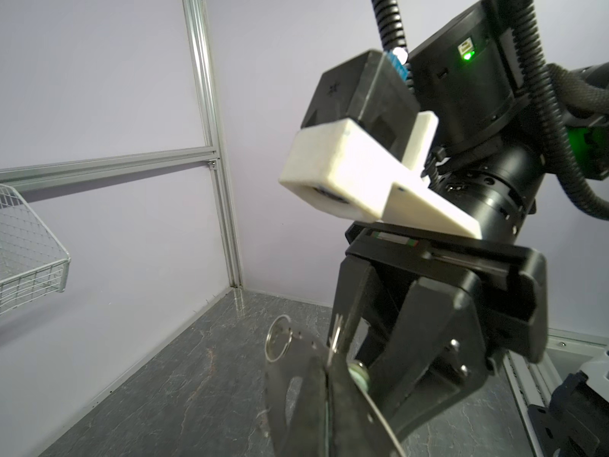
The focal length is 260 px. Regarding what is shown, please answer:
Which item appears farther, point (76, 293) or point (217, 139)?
point (217, 139)

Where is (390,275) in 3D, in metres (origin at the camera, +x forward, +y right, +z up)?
(0.126, 0.044, -0.022)

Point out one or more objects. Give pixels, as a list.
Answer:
- small wire ring (268, 346)

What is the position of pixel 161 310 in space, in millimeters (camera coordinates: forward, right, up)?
(645, -342, -184)

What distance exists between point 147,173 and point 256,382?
1.554ft

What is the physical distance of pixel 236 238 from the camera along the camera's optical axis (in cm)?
82.4

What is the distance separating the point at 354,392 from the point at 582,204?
14.9 centimetres

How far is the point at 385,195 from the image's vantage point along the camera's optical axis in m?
0.079

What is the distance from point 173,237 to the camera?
0.661 m

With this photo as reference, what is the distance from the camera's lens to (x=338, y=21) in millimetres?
533

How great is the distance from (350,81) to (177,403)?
0.580 metres

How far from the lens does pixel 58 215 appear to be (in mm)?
456

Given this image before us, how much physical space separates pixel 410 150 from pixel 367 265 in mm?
61

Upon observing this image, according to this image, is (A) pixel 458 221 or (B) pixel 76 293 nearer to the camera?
(A) pixel 458 221

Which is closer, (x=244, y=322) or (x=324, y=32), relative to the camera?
(x=324, y=32)

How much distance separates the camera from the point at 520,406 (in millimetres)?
413

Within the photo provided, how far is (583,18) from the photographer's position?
39.3cm

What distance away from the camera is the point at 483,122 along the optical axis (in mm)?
129
